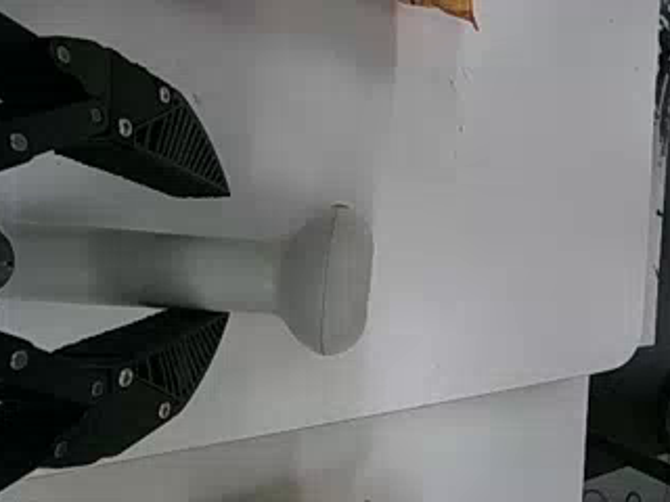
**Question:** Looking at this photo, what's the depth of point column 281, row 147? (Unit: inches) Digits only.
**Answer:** 9.6

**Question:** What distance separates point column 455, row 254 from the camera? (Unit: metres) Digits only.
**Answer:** 0.294

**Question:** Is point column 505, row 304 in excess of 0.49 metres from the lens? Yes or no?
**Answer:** No.

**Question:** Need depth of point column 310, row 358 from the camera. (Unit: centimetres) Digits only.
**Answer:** 25.6

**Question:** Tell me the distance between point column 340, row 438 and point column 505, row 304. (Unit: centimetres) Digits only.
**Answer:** 14.7

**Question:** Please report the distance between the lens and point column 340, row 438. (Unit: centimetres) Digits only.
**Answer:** 30.9

